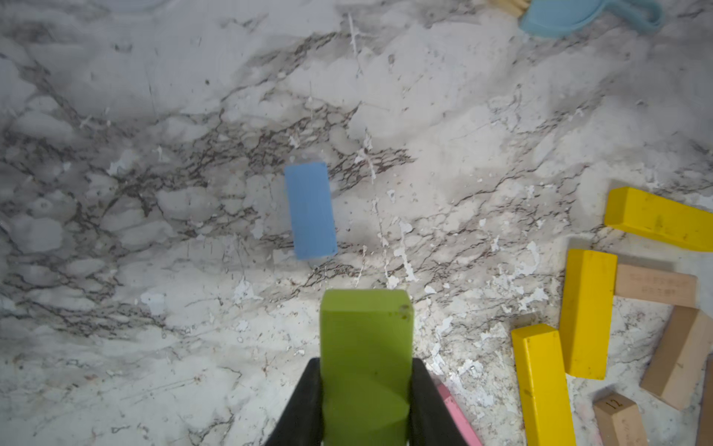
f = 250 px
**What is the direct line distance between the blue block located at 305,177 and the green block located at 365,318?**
11.7 cm

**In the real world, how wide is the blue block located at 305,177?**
2.8 cm

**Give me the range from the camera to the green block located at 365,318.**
7.6 cm

